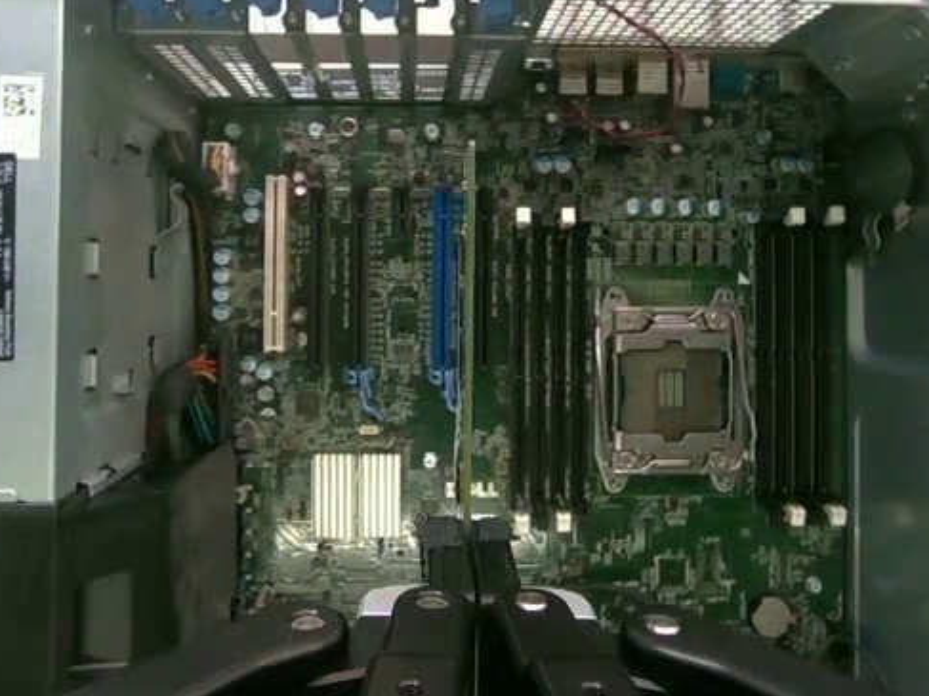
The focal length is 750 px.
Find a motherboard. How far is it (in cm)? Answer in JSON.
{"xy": [540, 309], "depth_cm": 37.8}
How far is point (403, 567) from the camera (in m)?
0.37
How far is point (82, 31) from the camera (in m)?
0.24
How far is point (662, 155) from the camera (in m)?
0.38
